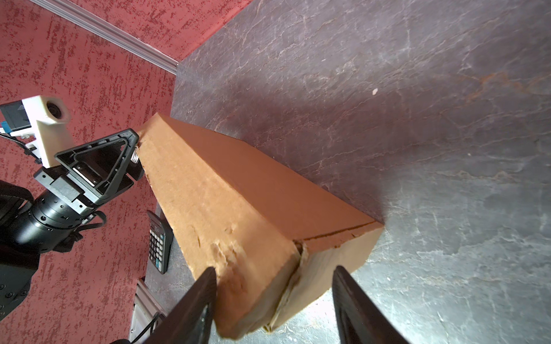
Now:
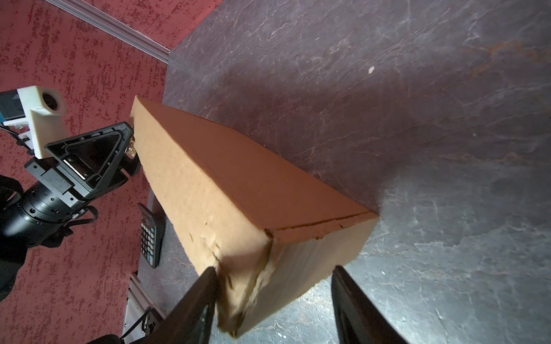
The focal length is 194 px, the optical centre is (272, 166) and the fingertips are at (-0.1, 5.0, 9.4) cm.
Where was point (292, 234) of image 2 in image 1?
[316, 243]
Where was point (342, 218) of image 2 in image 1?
[353, 228]
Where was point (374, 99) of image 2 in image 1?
[378, 118]
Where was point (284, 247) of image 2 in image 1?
[311, 256]
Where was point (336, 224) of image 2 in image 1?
[349, 233]
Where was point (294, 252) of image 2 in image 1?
[317, 260]
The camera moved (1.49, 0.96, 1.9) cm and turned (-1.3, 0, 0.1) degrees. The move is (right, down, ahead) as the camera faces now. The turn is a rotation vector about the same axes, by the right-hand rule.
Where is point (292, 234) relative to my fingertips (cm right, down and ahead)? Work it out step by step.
In image 1: (316, 243)
Lens distortion: small
Corrected for the turn = (316, 243) rotated by (1.3, 0, -0.1) degrees = (316, 238)
Shift in x = 316 - 292 = 24 px
Pixels from centre = 316 - 272 = 44 px
Depth = (focal length * move right - pixels from centre * move ahead) / shift = (194 * 1.49 - 44 * 1.9) / 24 = (289.06 - 83.6) / 24 = 205.46 / 24 = 8.6 cm
Right of the camera ≈ 0.9 cm
Down from the camera ≈ 2.8 cm
From the fingertips = (right, down, depth) - fingertips = (0.9, 2.8, 8.6) - (-0.1, 5.0, 9.4) = (1.0, -2.2, -0.8) cm
Between the fingers? no
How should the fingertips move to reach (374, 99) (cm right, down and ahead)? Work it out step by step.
In image 1: (378, 118)
Lens distortion: small
Corrected for the turn = (378, 118) rotated by (1.3, 0, -0.1) degrees = (379, 113)
Shift in y = 113 - 99 = 14 px
Pixels from centre = 113 - 166 = -53 px
Depth = (focal length * move down - pixels from centre * move ahead) / shift = (194 * 0.96 - (-53) * 1.9) / 14 = (186.24 - (-100.7)) / 14 = 286.94 / 14 = 20.5 cm
Right of the camera ≈ 10.9 cm
Down from the camera ≈ -6.7 cm
From the fingertips = (right, down, depth) - fingertips = (10.9, -6.7, 20.5) - (-0.1, 5.0, 9.4) = (11.0, -11.7, 11.1) cm
Between the fingers? no
